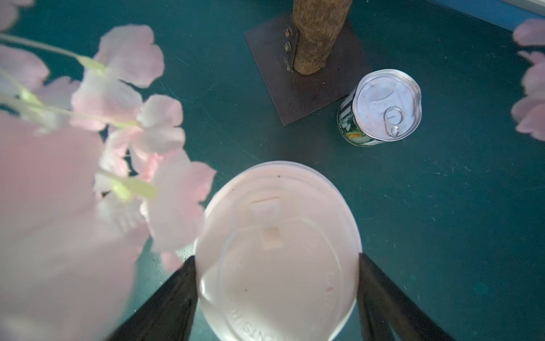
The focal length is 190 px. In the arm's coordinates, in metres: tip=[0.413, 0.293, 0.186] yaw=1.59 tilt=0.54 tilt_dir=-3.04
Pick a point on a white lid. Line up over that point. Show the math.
White lid: pixel (277, 251)
Going straight down, the gripper lands at: (272, 273)
Offset right in the image ≈ 0.003 m
Offset up in the image ≈ 0.013 m
Image right, in the arm's axes = (cos(yaw), sin(yaw)) = (cos(1.59), sin(1.59)) = (-0.019, 1.000)
Image up, in the arm's axes = (-sin(yaw), cos(yaw)) = (-1.000, -0.019)
Move = offset right × image right + offset up × image up = 0.003 × (-0.019, 1.000) + 0.013 × (-1.000, -0.019) = (-0.013, 0.003) m
New position = tip + move = (0.413, 0.293) + (-0.013, 0.003) = (0.400, 0.296) m
Distance to move = √((-0.013)² + 0.003²) = 0.013 m
Lined up to begin with (within 0.02 m)? 0.013 < 0.02, so yes
